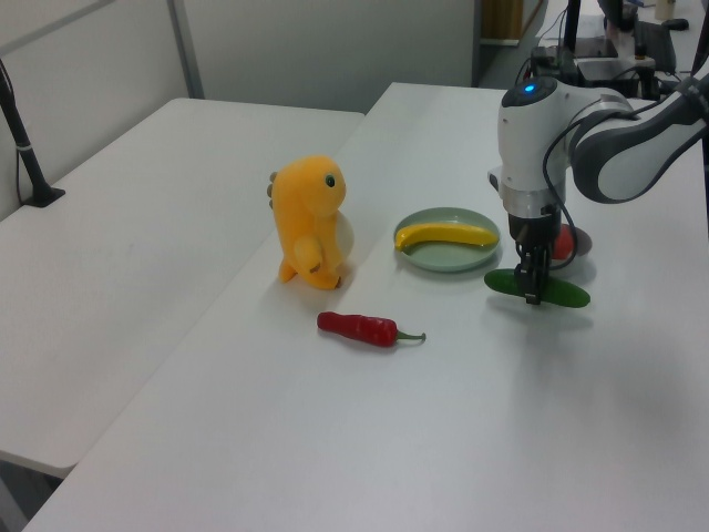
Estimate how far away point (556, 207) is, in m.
0.94
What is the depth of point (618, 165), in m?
0.79
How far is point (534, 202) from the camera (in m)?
0.93
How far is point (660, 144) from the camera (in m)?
0.78
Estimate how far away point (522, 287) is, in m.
1.02
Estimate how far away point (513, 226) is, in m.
0.98
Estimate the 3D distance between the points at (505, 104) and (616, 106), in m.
0.14
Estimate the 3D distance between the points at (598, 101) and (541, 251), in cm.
24.0
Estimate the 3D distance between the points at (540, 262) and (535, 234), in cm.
6.4
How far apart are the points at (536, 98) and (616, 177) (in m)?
0.14
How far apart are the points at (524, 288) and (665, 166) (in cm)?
28.9
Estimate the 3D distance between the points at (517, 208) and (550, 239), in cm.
7.6
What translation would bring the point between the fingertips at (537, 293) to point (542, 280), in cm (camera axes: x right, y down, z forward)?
1.0, -1.9, 1.2
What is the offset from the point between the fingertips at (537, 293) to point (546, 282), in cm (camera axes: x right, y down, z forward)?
1.7, -1.8, 0.9
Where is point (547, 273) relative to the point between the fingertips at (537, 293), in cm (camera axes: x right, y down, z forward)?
1.5, -3.2, -0.4
